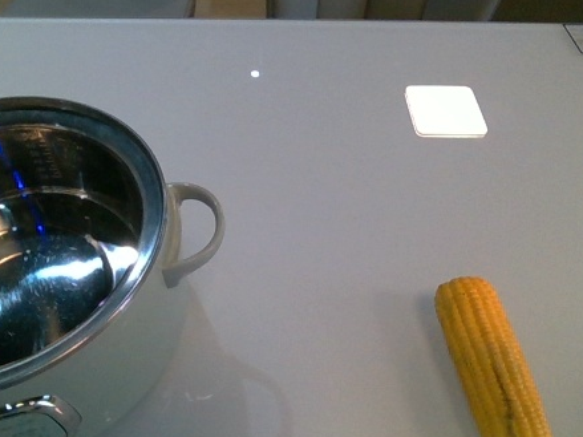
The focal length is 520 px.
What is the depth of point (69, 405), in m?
0.312
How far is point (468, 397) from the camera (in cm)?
38.0
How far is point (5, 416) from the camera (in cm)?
27.7
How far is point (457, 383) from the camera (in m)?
0.393
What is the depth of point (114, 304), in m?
0.295
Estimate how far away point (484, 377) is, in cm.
37.3
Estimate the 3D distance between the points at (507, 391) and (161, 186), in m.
0.281
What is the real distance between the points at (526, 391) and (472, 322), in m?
0.058
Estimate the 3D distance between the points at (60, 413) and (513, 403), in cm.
30.0
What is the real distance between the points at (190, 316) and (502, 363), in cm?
23.7
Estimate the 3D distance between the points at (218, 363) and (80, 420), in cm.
13.6
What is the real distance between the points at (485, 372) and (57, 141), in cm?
37.1
